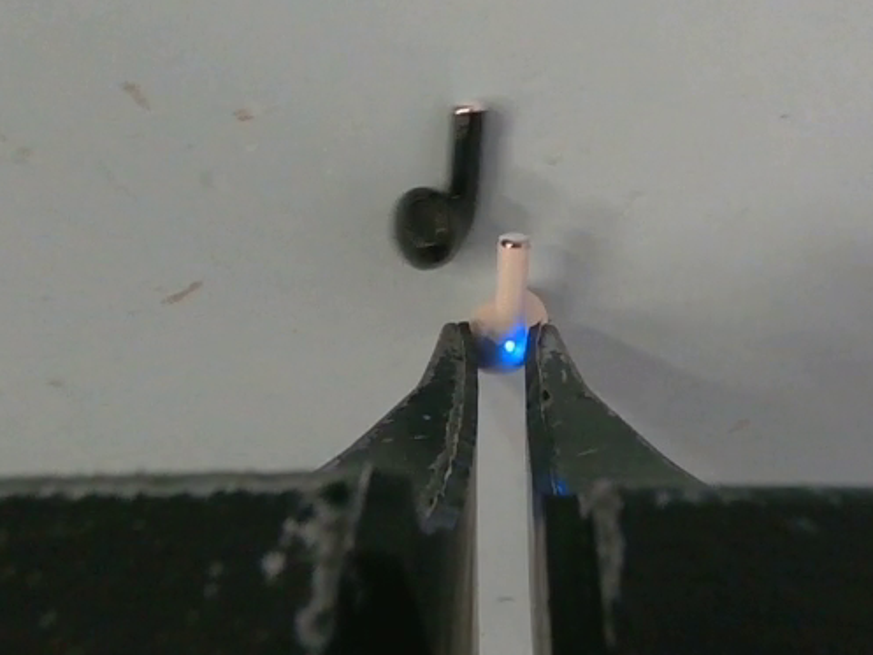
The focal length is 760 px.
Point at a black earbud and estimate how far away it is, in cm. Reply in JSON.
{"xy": [432, 213], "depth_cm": 13.8}
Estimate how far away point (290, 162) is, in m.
0.138
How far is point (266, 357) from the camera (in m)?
0.150
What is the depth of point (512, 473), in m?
0.128
